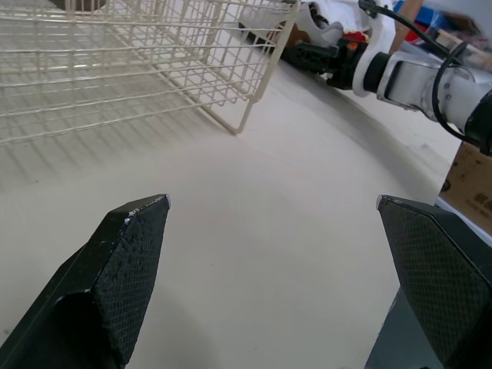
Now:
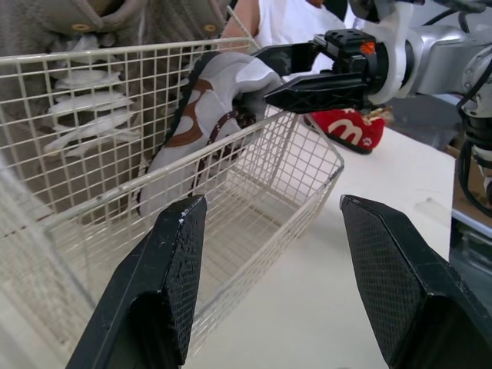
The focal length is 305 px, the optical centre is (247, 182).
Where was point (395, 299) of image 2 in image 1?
on the gripper
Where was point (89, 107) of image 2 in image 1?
out of view
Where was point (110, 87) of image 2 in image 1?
out of view
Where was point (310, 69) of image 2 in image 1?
out of view
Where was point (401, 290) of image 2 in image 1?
on the gripper
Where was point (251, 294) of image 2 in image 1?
[123, 161]
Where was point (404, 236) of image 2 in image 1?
on the gripper
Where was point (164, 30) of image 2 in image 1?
out of view
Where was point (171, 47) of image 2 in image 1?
out of view
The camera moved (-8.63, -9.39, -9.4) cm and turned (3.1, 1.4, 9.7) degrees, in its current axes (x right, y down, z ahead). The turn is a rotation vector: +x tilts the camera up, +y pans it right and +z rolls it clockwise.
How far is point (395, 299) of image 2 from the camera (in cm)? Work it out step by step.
Match in image 1: it moves with the camera, so can't triangulate
Depth by eye ~ 6.6 cm
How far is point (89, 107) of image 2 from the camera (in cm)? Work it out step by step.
Match in image 1: out of view, so can't triangulate
Depth by eye ~ 20.4 cm
